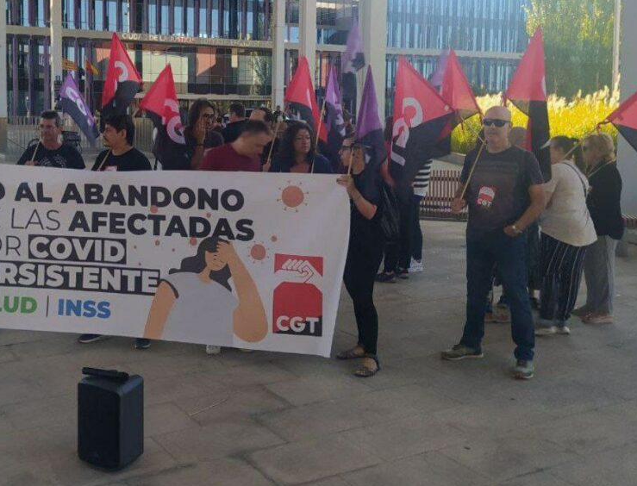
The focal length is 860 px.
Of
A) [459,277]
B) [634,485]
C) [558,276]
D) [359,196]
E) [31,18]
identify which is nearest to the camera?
[634,485]

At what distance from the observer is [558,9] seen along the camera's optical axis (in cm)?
5170

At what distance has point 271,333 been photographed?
6.59 meters

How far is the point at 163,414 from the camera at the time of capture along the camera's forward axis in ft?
18.6

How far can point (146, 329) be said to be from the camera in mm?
6695

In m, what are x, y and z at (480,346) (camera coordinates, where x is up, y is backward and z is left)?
(-0.85, -7.13, -1.33)

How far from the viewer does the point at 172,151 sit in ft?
29.4

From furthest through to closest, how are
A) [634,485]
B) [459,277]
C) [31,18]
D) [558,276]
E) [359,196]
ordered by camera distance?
[31,18] > [459,277] > [558,276] > [359,196] > [634,485]

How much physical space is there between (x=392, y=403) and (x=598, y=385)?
5.47 ft

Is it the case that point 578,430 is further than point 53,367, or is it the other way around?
point 53,367

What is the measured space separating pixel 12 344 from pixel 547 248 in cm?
479

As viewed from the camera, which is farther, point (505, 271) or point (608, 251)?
point (608, 251)

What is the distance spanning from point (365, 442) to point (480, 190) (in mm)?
2339

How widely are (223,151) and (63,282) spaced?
1.66 meters

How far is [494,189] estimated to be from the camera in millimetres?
6578

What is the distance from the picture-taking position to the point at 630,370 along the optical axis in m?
6.90

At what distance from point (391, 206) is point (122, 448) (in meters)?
4.20

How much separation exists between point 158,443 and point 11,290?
2381mm

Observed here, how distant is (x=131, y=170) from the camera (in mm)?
7111

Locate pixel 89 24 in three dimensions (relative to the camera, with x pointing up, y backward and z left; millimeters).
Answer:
(15656, -60422, 16431)

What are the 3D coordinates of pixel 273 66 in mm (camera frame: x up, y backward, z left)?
(8692, -41883, 2209)

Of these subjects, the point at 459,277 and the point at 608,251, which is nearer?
the point at 608,251

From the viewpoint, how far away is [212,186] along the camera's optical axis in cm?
660
